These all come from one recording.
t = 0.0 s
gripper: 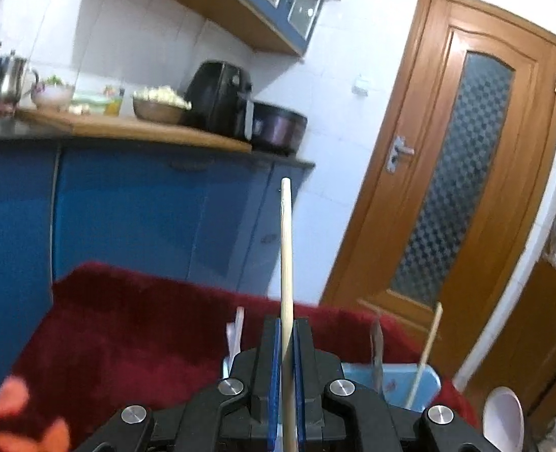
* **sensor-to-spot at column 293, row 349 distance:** 10 centimeters.
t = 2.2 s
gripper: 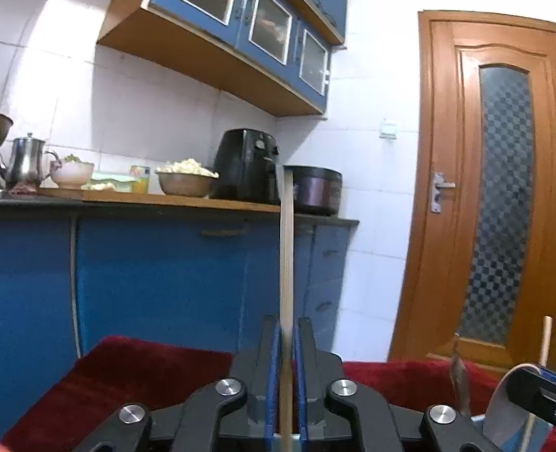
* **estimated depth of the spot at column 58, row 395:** 23 centimeters.
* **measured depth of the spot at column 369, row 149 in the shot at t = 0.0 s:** 144 centimeters.
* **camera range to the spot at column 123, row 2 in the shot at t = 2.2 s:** 72 centimeters.
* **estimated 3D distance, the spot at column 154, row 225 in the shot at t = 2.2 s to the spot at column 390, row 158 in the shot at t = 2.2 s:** 116 centimeters.
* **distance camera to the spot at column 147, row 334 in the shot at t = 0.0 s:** 34 centimeters.
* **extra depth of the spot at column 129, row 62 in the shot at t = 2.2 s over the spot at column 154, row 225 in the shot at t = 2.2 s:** 36 centimeters.
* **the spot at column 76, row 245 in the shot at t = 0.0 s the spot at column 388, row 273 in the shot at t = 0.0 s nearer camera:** The spot at column 76, row 245 in the shot at t = 0.0 s.
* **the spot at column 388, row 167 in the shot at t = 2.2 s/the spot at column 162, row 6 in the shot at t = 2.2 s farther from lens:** The spot at column 388, row 167 in the shot at t = 2.2 s.
